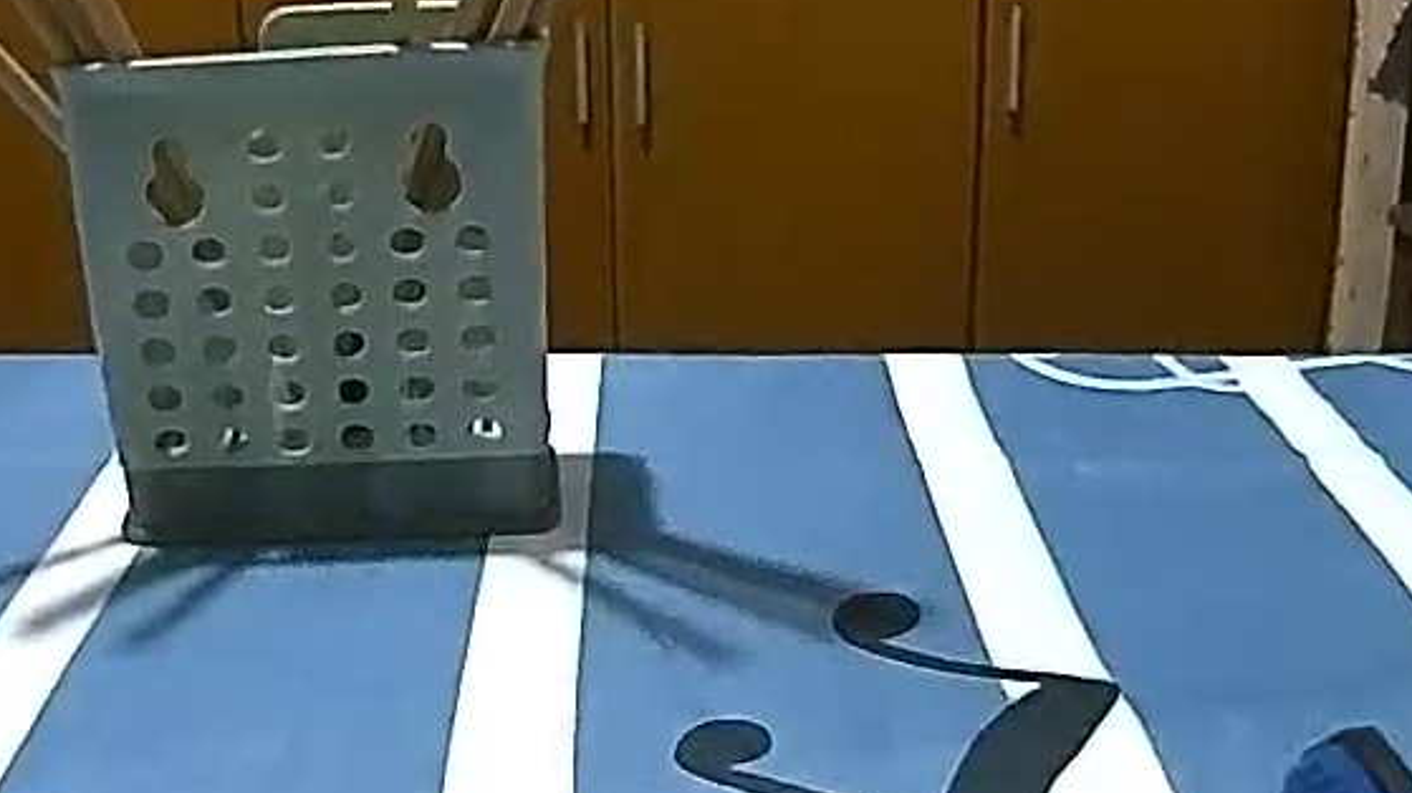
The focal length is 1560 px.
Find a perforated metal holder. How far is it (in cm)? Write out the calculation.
Position in the image: (306, 226)
Opposite edges: (88, 284), (542, 265)
Size in pixels = √((542 - 88)² + (284 - 265)²) = 454 px
Real size ≈ 12.8 cm
Distance from the camera = focal length · real size / size in pixels = 1560 · 12.8 / 454 = 44.0 cm
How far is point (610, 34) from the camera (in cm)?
156.9
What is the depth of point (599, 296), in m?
1.67
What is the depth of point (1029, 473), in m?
0.48
